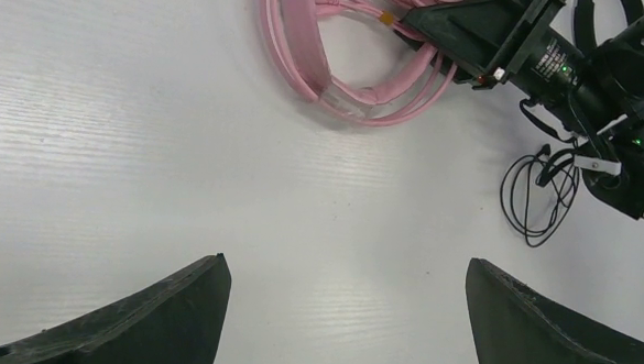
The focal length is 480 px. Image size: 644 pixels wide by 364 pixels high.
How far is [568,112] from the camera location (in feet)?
1.318

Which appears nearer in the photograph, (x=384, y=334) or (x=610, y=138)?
(x=610, y=138)

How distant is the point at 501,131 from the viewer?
526 millimetres

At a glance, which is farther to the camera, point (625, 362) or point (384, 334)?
point (384, 334)

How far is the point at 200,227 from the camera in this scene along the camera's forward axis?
34.8cm

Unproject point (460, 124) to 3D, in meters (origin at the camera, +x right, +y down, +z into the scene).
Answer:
(0.145, -0.059, 0.491)

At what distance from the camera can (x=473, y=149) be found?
1.647ft

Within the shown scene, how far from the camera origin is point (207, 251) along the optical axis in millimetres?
350

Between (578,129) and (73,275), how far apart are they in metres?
0.407

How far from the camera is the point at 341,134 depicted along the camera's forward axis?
0.412 m

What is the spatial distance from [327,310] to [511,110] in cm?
31.5

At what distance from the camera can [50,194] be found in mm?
300

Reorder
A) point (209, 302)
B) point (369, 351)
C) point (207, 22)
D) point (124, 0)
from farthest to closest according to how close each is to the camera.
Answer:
point (369, 351)
point (207, 22)
point (124, 0)
point (209, 302)

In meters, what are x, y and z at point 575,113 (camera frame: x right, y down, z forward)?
(0.212, -0.057, 0.384)

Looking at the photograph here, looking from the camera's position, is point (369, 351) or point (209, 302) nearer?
point (209, 302)

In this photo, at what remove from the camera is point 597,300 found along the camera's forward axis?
25.48 inches

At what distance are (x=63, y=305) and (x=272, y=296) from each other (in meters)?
0.142

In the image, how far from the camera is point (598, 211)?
0.643 metres

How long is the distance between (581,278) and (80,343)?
68.2 cm

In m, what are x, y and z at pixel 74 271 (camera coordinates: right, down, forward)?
(-0.153, 0.056, 0.306)

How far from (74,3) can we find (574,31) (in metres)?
0.568

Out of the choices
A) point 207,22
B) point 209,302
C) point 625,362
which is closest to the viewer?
point 625,362

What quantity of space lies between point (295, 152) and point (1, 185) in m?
0.192
